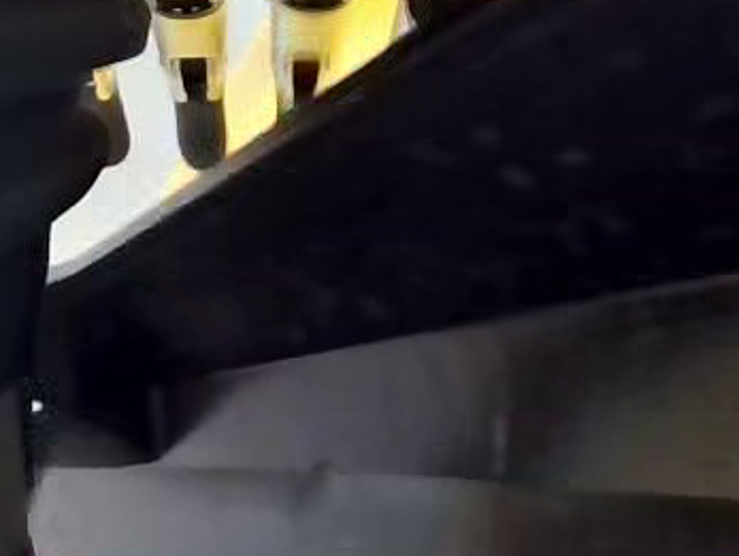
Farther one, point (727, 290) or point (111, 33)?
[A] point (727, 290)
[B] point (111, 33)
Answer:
A
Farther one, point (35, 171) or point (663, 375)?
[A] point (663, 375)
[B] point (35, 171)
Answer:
A
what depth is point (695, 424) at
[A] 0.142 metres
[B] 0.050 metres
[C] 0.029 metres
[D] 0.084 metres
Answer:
D
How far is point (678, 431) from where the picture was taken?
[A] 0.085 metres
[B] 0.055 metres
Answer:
A
